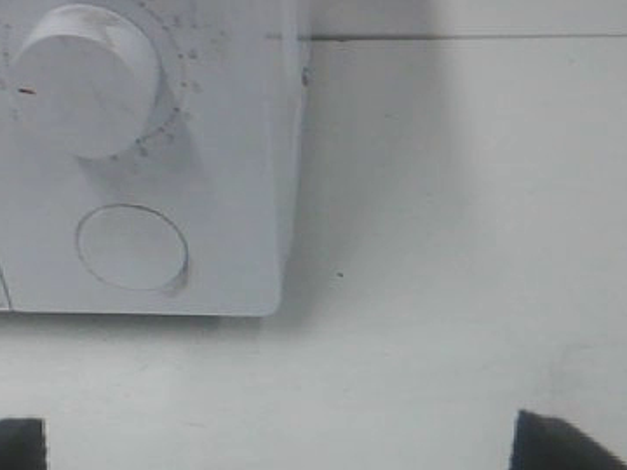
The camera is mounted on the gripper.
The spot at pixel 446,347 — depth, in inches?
In this image, the depth of the spot at pixel 446,347 is roughly 12.1 inches.
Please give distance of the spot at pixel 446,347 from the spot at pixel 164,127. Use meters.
The Euclidean distance from the spot at pixel 446,347 to the spot at pixel 164,127 measures 0.129 meters.
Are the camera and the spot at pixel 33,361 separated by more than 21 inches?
No.
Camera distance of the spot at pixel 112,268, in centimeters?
The distance between the lens and the spot at pixel 112,268 is 28.2 centimeters.
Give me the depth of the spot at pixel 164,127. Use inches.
From where the picture was taken, the spot at pixel 164,127 is about 9.8 inches away.
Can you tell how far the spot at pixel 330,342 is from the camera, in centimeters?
The camera sees the spot at pixel 330,342 at a depth of 30.9 centimeters.
